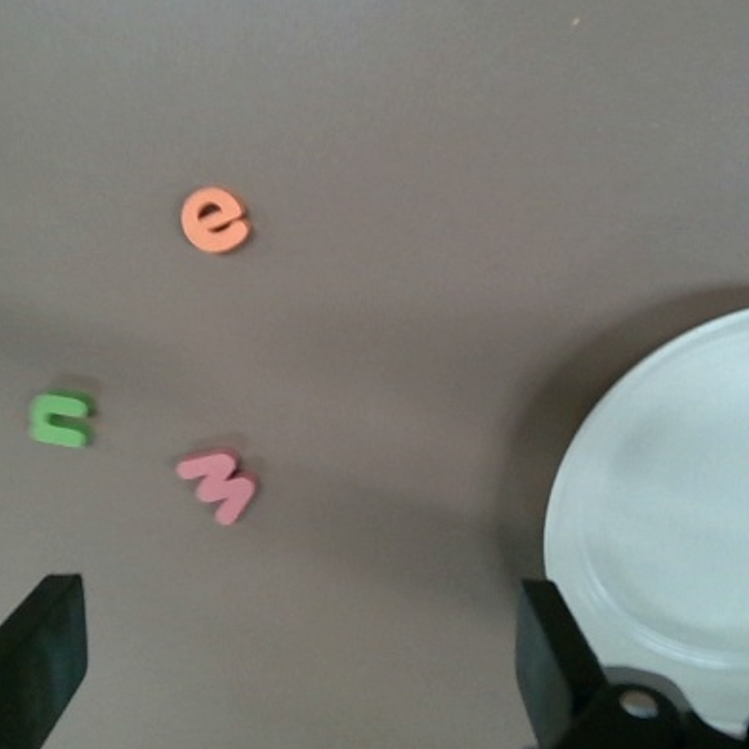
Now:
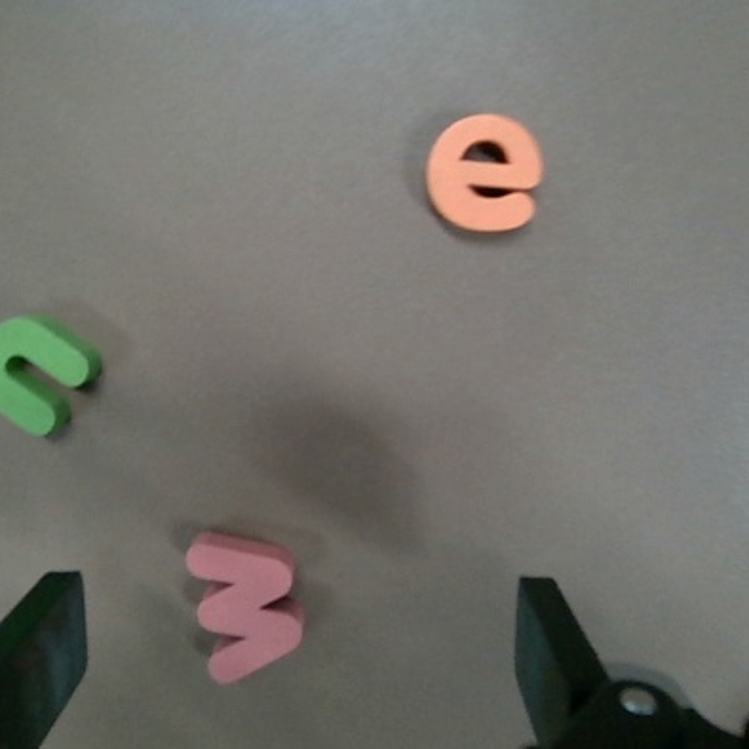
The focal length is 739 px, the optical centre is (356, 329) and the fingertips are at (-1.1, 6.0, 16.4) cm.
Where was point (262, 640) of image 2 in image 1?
[236, 496]
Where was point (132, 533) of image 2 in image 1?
[149, 472]
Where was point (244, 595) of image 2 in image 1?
[214, 478]
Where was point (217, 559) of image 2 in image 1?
[192, 466]
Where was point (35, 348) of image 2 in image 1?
[55, 406]
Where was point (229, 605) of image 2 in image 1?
[210, 486]
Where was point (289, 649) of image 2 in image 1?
[251, 494]
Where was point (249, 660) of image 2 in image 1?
[235, 508]
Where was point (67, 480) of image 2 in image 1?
[105, 461]
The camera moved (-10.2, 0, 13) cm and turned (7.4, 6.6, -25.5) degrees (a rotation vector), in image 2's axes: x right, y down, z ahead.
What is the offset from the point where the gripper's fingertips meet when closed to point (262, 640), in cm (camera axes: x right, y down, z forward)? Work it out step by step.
Match in image 1: (236, 496)
Lens distortion: small
Corrected for the turn = (236, 496) rotated by (-7.4, -6.6, 25.5) degrees = (57, 511)
Shift in x = 57 - 262 = -205 px
Pixels from centre = 57 - 356 = -299 px
Depth = (focal length * move right - pixels from centre * move ahead) / shift = (739 * (-10.2) - (-299) * 13) / (-205) = (-7537.8 - (-3887)) / (-205) = -3650.8 / (-205) = 17.8 cm
Right of the camera = (x - centre x) * depth / focal length = (262 - 356) * 17.8 / 739 = -2.3 cm
Down from the camera = (y - centre y) * depth / focal length = (640 - 329) * 17.8 / 739 = 7.5 cm
Offset = (right, down, depth) - fingertips = (-2.3, 7.5, 17.8) - (-1.1, 6.0, 16.4) = (-1.2, 1.5, 1.4) cm
Would closing now pinch that exact spot? maybe
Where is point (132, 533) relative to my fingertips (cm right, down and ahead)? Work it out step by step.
Match in image 1: (149, 472)
Lens distortion: small
Corrected for the turn = (149, 472) rotated by (-7.4, -6.6, 25.5) degrees = (-17, 448)
Shift in x = -17 - 132 = -149 px
Pixels from centre = -17 - 356 = -373 px
Depth = (focal length * move right - pixels from centre * move ahead) / shift = (739 * (-10.2) - (-373) * 13) / (-149) = (-7537.8 - (-4849)) / (-149) = -2688.8 / (-149) = 18.0 cm
Right of the camera = (x - centre x) * depth / focal length = (132 - 356) * 18.0 / 739 = -5.5 cm
Down from the camera = (y - centre y) * depth / focal length = (533 - 329) * 18.0 / 739 = 5.0 cm
Offset = (right, down, depth) - fingertips = (-5.5, 5.0, 18.0) - (-1.1, 6.0, 16.4) = (-4.4, -1.0, 1.6) cm
Would closing now pinch that exact spot? no
